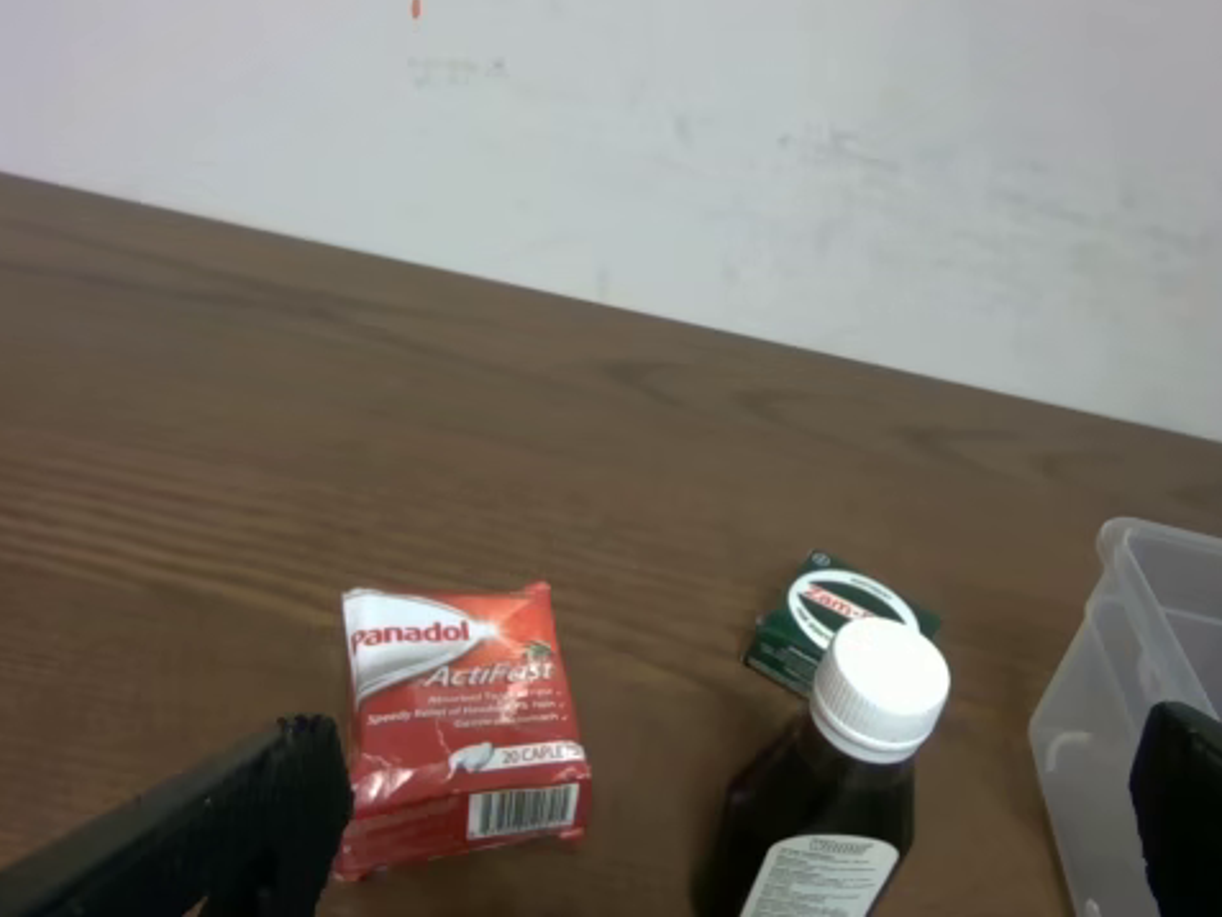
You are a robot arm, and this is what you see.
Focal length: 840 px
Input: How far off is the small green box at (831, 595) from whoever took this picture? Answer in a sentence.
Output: Seen from the camera, the small green box at (831, 595) lies at a depth of 13.7 in.
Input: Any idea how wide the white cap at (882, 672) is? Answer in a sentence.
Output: The white cap at (882, 672) has a width of 1.1 in.
